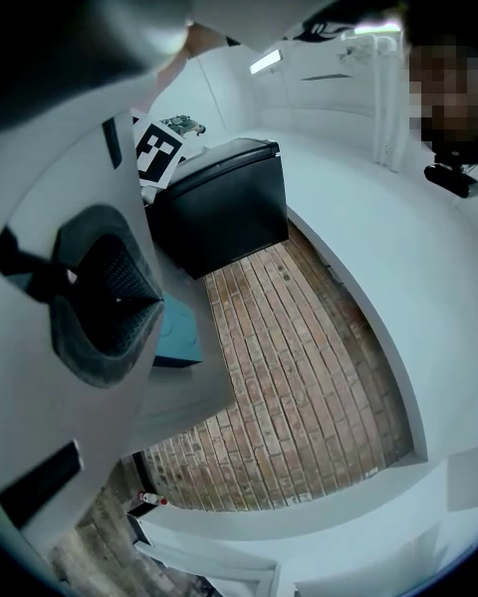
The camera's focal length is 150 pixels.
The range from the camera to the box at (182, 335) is 12.4 in.
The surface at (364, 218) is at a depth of 25.7 in.
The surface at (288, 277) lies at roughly 30.6 in from the camera.
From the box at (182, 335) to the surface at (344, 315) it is 26.8 in.
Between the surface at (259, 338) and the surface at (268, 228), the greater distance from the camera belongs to the surface at (259, 338).
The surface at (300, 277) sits 29.9 in from the camera.
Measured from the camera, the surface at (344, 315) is 24.0 in away.
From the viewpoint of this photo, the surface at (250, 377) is 24.0 in away.
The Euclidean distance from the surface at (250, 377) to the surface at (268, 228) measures 24.6 in.
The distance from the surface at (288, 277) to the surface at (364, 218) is 23.2 in.
